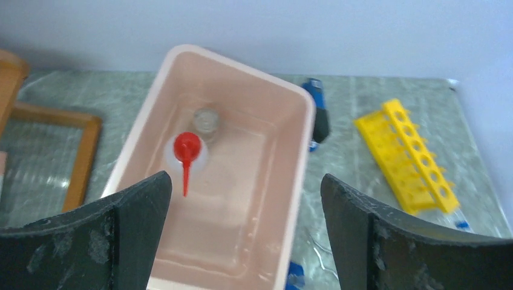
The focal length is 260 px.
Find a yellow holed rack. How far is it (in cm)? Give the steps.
Position in the image: (414, 182)
Endpoints: (377, 111), (435, 207)
Size in pixels = sqrt((435 - 377)**2 + (207 - 111)**2) = 112 px
True size ~ 21.5 cm
Depth = focal length * true size / size in pixels = 260 * 21.5 / 112 = 49.9 cm
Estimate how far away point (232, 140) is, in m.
0.477
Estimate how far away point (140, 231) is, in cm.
10.9
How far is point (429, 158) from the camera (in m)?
0.484
